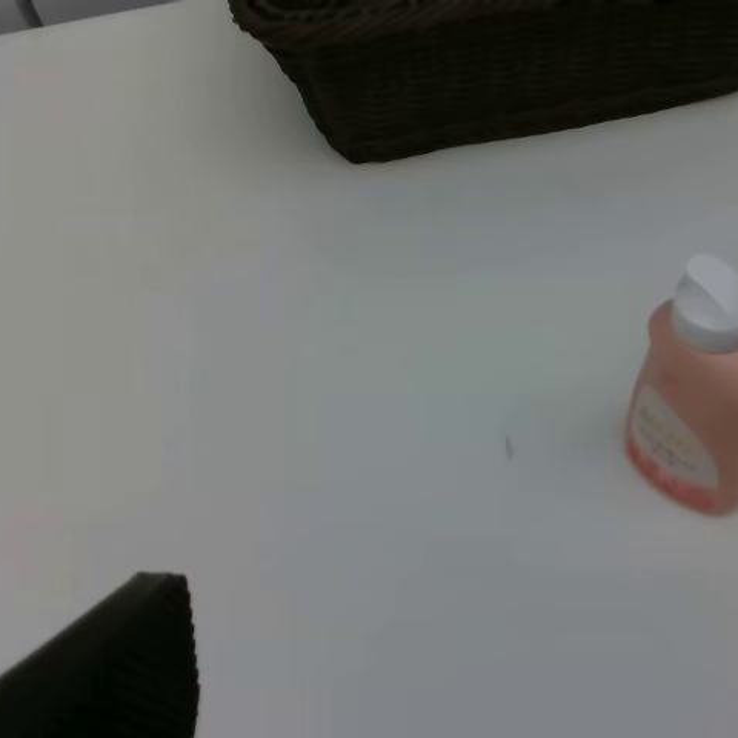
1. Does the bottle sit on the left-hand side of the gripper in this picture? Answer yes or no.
no
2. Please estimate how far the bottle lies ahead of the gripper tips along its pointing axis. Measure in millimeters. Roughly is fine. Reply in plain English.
Approx. 185 millimeters.
